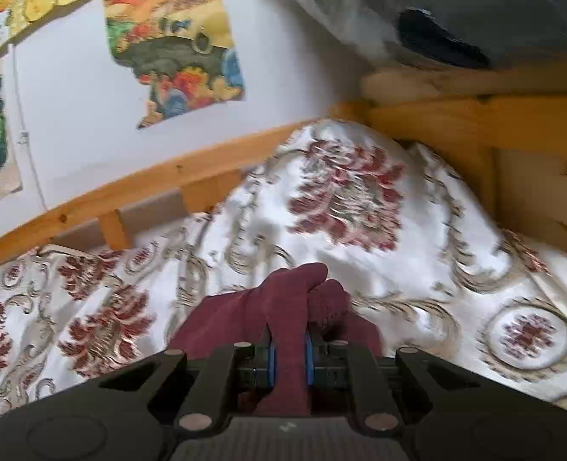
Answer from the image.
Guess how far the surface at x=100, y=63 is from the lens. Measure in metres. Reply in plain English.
The surface at x=100, y=63 sits 0.559 metres from the camera.
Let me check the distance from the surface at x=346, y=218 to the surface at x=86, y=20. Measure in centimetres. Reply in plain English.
From the surface at x=346, y=218 to the surface at x=86, y=20 it is 74.3 centimetres.
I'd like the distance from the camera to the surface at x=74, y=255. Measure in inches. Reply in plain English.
The range from the camera to the surface at x=74, y=255 is 23.1 inches.
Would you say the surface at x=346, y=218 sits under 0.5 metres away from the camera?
Yep.
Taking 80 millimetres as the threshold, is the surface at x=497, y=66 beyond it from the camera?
Yep.
